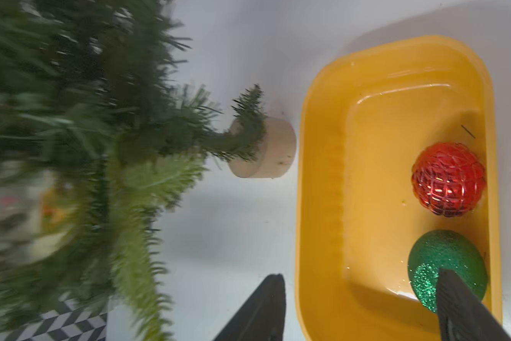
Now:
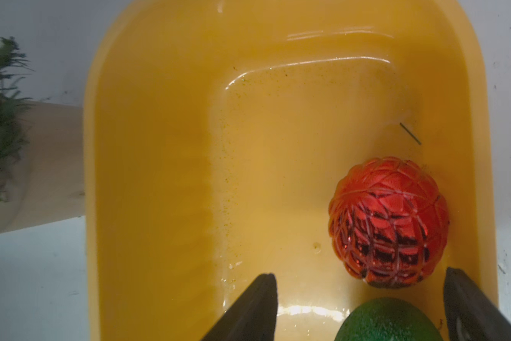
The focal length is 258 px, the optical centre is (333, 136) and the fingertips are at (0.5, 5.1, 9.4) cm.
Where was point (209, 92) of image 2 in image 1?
[346, 109]
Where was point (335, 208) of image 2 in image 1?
[415, 167]
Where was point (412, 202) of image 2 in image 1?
[458, 161]
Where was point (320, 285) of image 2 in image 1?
[405, 226]
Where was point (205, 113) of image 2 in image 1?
[343, 120]
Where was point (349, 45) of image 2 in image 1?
[427, 78]
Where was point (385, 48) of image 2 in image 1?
[449, 79]
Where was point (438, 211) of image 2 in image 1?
[474, 168]
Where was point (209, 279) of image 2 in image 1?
[340, 216]
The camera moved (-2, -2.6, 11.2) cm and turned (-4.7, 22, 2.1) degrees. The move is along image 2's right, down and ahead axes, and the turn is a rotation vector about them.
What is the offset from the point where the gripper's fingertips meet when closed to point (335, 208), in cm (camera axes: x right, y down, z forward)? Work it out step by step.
Same point in image 1: (415, 167)
Lens distortion: small
With the camera's turn undone = (415, 167) rotated by (4.7, -22, -2.1) degrees = (314, 143)
Shift in y = 143 - 208 = -65 px
Pixels from centre = 143 - 136 = 7 px
Depth = (focal length * move down - pixels from centre * move ahead) / shift = (258 * (-2.6) - 7 * 11.2) / (-65) = (-670.8 - 78.4) / (-65) = -749.2 / (-65) = 11.5 cm
Right of the camera ≈ 0.1 cm
Down from the camera ≈ 3.0 cm
From the fingertips = (right, down, depth) - fingertips = (0.1, 3.0, 11.5) - (0.5, 5.1, 9.4) = (-0.4, -2.1, 2.1) cm
Between the fingers? no
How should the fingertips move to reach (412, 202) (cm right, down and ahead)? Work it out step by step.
Same point in image 1: (458, 161)
Lens distortion: small
With the camera's turn undone = (458, 161) rotated by (4.7, -22, -2.1) degrees = (350, 136)
Shift in y = 136 - 202 = -66 px
Pixels from centre = 136 - 136 = 0 px
Depth = (focal length * move down - pixels from centre * move ahead) / shift = (258 * (-2.6) - 0 * 11.2) / (-66) = (-670.8 - 0) / (-66) = -670.8 / (-66) = 10.2 cm
Right of the camera ≈ 3.1 cm
Down from the camera ≈ 2.4 cm
From the fingertips = (right, down, depth) - fingertips = (3.1, 2.4, 10.2) - (0.5, 5.1, 9.4) = (2.6, -2.7, 0.8) cm
Between the fingers? no
